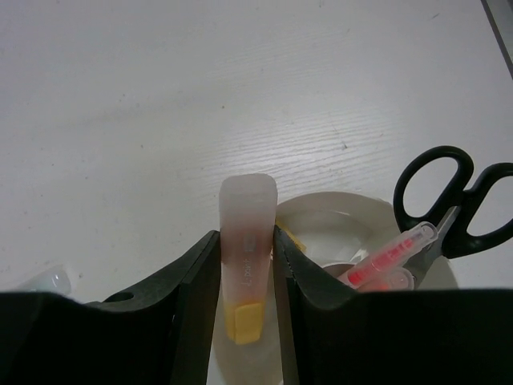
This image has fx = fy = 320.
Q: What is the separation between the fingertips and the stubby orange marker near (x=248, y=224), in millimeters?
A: about 11 millimeters
